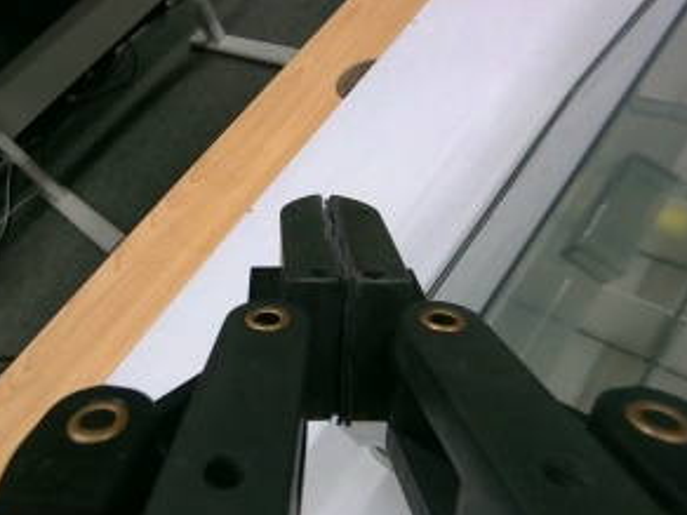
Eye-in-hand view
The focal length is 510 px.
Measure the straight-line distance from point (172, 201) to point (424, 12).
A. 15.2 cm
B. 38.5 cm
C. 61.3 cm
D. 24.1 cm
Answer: D.
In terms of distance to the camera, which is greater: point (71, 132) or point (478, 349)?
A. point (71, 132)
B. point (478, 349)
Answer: A.
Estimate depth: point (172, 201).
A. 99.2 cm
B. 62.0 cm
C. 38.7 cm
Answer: C.
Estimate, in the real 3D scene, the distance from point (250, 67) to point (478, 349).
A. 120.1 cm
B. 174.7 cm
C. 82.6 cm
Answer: B.
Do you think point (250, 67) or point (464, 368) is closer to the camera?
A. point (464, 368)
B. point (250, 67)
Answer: A.
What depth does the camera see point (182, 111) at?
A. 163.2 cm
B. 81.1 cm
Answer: A.
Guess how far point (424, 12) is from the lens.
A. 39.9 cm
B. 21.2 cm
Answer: A.
